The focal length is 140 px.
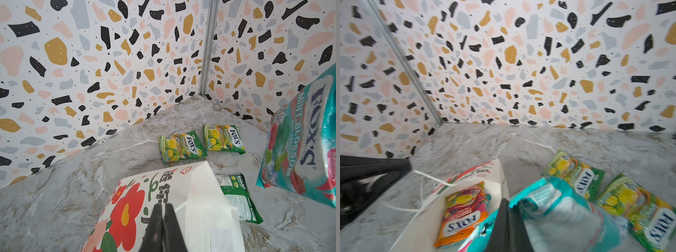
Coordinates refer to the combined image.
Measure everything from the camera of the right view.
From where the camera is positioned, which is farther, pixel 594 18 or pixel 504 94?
pixel 504 94

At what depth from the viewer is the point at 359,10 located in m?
0.584

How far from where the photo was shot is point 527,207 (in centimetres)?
9.4

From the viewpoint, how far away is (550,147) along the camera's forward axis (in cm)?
59.5

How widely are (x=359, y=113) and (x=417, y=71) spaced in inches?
12.54

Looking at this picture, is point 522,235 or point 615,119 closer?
point 522,235

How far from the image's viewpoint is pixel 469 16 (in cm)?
53.1

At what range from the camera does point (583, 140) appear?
1.926ft

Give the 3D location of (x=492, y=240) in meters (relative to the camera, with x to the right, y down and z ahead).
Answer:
(-0.007, 0.047, 0.062)

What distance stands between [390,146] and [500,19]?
2.496ft

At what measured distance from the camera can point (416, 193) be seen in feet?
1.890

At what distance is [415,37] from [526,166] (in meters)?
0.740

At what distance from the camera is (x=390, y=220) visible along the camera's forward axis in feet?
1.690

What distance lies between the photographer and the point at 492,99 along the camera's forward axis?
0.735 meters

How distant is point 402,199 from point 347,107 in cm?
41.9

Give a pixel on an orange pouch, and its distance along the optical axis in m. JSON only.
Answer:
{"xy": [463, 214], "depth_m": 0.393}

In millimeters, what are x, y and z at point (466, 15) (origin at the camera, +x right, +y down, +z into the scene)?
(-155, -393, 532)

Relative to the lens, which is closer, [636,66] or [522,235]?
[522,235]
